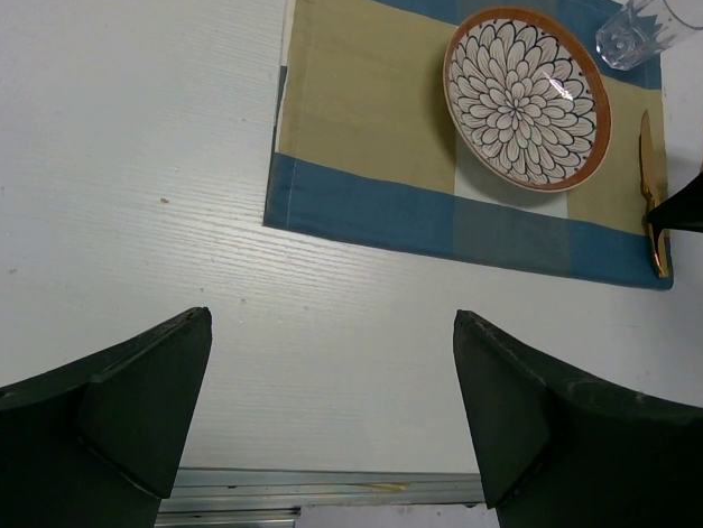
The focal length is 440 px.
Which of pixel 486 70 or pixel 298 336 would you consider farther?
pixel 486 70

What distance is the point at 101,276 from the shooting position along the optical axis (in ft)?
1.110

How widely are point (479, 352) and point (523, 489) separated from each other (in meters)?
0.037

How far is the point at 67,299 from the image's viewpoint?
0.329 meters

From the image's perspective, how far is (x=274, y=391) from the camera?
14.26 inches

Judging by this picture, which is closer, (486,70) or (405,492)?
(405,492)

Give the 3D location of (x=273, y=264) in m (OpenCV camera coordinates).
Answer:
(-0.068, 0.000, 0.380)

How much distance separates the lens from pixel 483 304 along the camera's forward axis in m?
0.435

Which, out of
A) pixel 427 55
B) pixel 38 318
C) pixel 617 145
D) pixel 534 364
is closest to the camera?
pixel 534 364

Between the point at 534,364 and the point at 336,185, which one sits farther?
the point at 336,185

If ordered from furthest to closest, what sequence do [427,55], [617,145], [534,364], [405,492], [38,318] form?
[617,145], [427,55], [405,492], [38,318], [534,364]

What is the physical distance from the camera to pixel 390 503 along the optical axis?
1.229 ft

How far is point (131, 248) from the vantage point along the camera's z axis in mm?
348

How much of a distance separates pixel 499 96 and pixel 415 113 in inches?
4.06

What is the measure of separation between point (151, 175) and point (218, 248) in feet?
0.265

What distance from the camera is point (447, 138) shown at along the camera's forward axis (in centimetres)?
45.0

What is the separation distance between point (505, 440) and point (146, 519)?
8.7cm

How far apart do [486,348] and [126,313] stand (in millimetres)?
310

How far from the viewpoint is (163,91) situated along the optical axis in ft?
1.235

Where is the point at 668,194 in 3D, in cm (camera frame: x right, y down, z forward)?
(38.8, -8.5, 53.8)

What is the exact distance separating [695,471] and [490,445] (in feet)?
0.213

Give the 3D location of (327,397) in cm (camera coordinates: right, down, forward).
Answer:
(-2.0, 11.4, 37.5)

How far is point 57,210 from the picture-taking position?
33.7 cm
